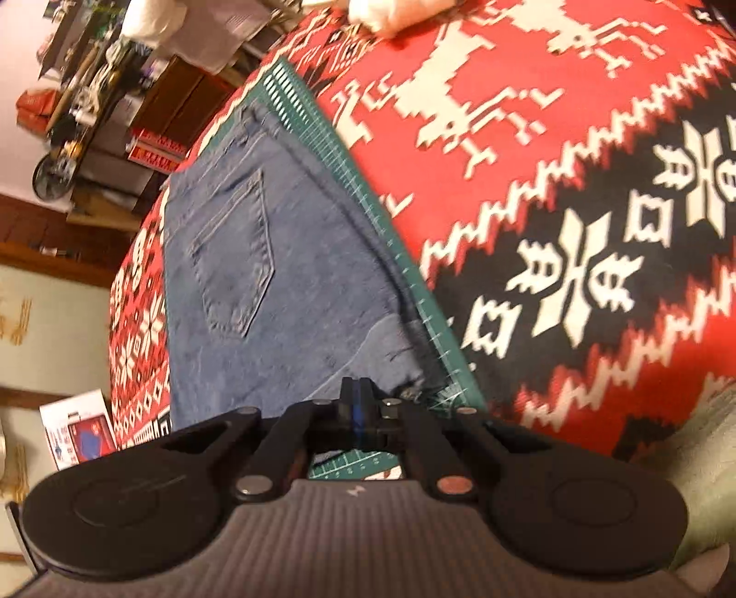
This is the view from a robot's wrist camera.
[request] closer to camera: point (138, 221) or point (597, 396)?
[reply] Point (597, 396).
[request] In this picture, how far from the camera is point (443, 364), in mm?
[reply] 160 millimeters.
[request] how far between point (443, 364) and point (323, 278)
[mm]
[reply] 87 millimeters.
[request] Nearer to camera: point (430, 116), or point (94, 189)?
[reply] Point (430, 116).
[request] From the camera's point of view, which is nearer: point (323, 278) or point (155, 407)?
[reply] Point (323, 278).
